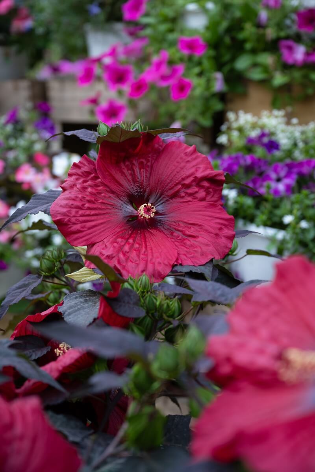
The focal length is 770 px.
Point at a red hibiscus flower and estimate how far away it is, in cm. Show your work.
Location: (145, 207)
Opposite edges: (57, 198), (233, 219)
Span in pixels = sqrt((233 - 57)^2 + (219 - 198)^2) = 177 px
True span: about 18.8 cm
Depth = focal length * true span / span in pixels = 770 * 18.8 / 177 = 81.8 cm
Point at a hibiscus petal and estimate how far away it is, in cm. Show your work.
Location: (138, 252)
Opposite edges: (87, 248), (176, 255)
Span in pixels = sqrt((176 - 87)^2 + (255 - 248)^2) = 89 px
True span: about 9.2 cm
Depth = focal length * true span / span in pixels = 770 * 9.2 / 89 = 79.6 cm
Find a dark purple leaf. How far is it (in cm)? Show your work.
Location: (126, 304)
Opposite edges: (105, 297), (145, 313)
Span in pixels = sqrt((145 - 105)^2 + (313 - 297)^2) = 43 px
True span: about 4.0 cm
Depth = focal length * true span / span in pixels = 770 * 4.0 / 43 = 71.6 cm
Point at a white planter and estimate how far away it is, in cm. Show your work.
Location: (256, 261)
Opposite edges: (246, 281), (266, 226)
Span in pixels = sqrt((266 - 246)^2 + (281 - 226)^2) = 59 px
True span: about 11.3 cm
Depth = focal length * true span / span in pixels = 770 * 11.3 / 59 = 147.5 cm
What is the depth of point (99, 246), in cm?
80.2
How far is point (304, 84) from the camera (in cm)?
201.3
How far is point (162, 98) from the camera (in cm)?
222.8
